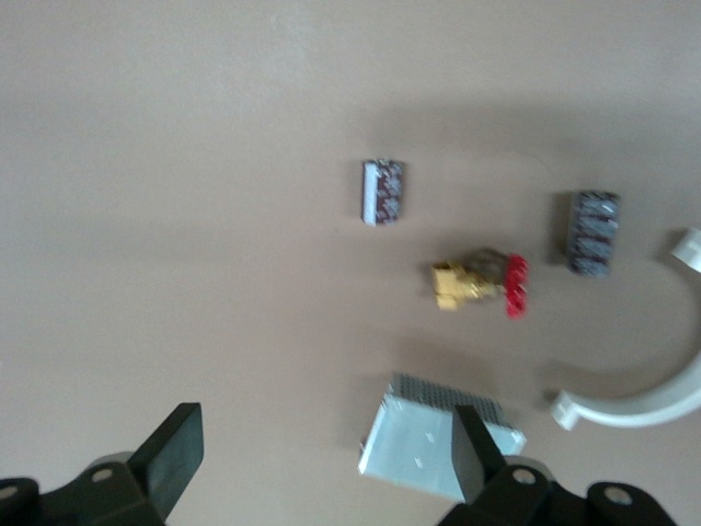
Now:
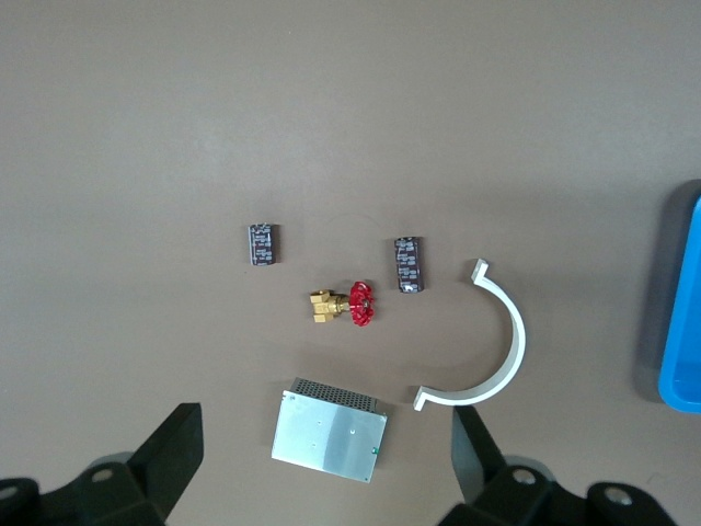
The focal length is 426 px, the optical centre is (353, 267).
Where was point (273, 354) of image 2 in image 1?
[366, 341]
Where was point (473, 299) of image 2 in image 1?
[667, 285]
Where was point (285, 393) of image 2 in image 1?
[386, 397]
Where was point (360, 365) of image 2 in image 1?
[486, 361]
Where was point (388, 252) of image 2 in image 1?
[557, 211]
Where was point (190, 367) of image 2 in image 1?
[249, 351]
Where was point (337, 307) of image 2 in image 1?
[478, 290]
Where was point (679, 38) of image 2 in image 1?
out of view
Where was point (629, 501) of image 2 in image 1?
on the gripper
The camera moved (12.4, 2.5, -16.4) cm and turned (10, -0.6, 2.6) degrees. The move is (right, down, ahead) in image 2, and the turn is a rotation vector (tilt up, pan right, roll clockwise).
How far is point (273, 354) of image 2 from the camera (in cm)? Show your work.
Same point in image 1: (366, 341)
Lens distortion: small
Without the rotation = (366, 341) rotated by (-10, 0.6, -2.6) degrees = (376, 420)
Shift in x = 376 - 273 = 103 px
Pixels from centre = 376 - 353 = 23 px
Depth = (focal length · move right - pixels from centre · move ahead) / shift = (426 · 12.4 - 23 · (-16.4)) / 103 = (5282.4 - (-377.2)) / 103 = 5659.6 / 103 = 54.9 cm
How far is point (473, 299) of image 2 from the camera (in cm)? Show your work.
Same point in image 1: (667, 285)
Lens distortion: small
Without the rotation = (667, 285) rotated by (-10, 0.6, -2.6) degrees = (683, 346)
Shift in x = 683 - 473 = 210 px
Pixels from centre = 683 - 353 = 330 px
Depth = (focal length · move right - pixels from centre · move ahead) / shift = (426 · 12.4 - 330 · (-16.4)) / 210 = (5282.4 - (-5412)) / 210 = 10694.4 / 210 = 50.9 cm
